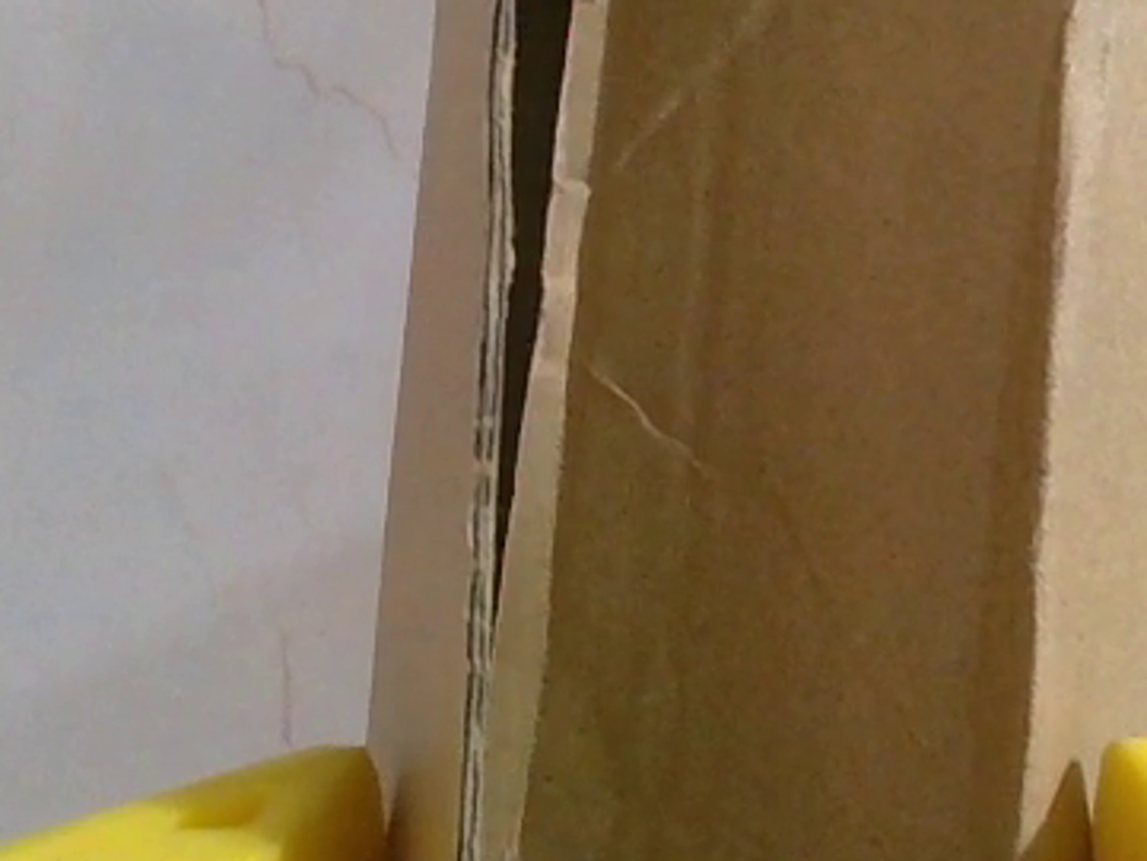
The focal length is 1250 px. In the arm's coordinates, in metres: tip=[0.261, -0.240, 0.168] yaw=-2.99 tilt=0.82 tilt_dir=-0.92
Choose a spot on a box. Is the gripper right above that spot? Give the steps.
Box: pixel (849, 373)
Going straight down, the gripper lands at: (740, 806)
Error right in the picture ~ 0.012 m
Error up in the picture ~ 0.032 m
Picture right, in the arm's axes = (cos(yaw), sin(yaw)) = (cos(-2.99), sin(-2.99)) = (-0.989, -0.151)
Picture up, in the arm's axes = (-sin(yaw), cos(yaw)) = (0.151, -0.989)
Move = error right * picture right + error up * picture up = 0.012 * (-0.989, -0.151) + 0.032 * (0.151, -0.989) = (-0.007, -0.033) m
Goal = tip + move = (0.261, -0.240) + (-0.007, -0.033) = (0.254, -0.273) m
Length of the move = sqrt((-0.007)**2 + (-0.033)**2) = 0.034 m
Lined up (within 0.02 m)? 0.034 >= 0.02, so no
